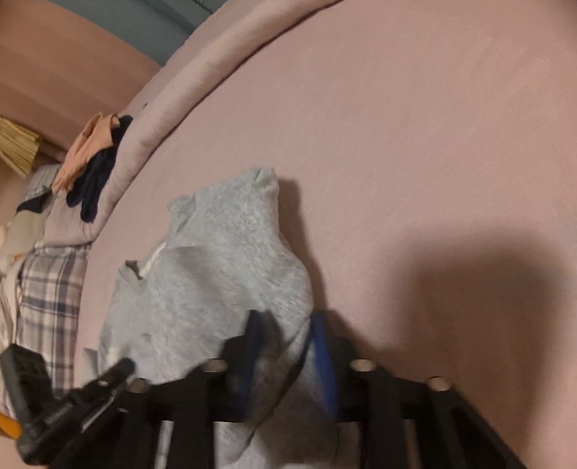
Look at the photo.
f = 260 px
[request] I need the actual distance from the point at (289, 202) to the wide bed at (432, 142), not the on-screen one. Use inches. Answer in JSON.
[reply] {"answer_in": 3.8}
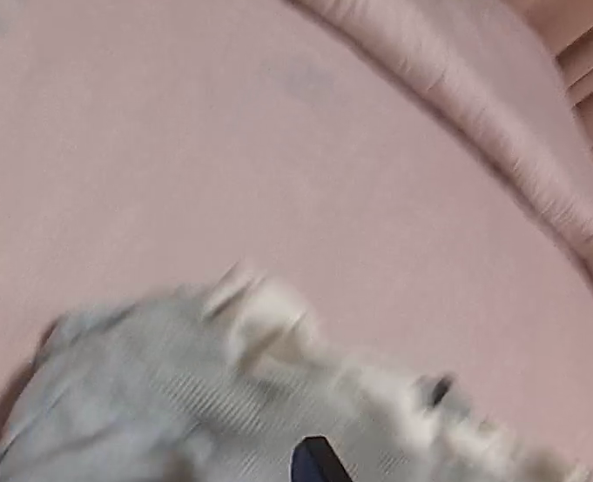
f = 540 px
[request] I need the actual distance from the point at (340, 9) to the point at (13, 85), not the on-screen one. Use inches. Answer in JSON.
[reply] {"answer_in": 13.5}
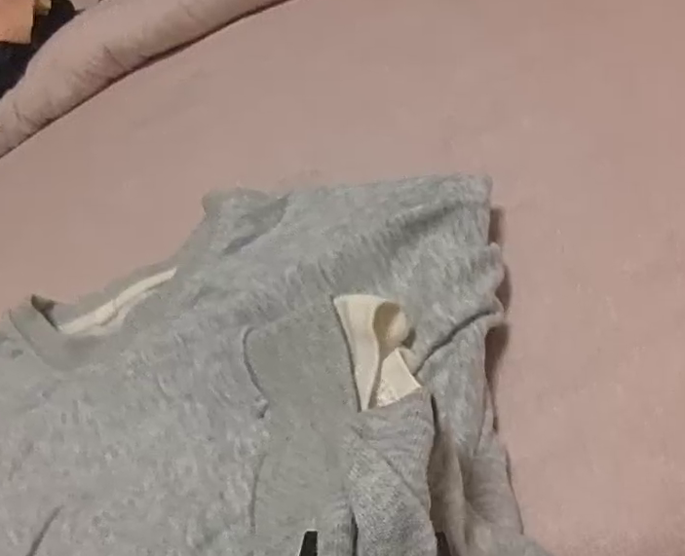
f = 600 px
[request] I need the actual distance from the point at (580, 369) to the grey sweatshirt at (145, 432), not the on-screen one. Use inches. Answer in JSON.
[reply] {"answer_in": 6.3}
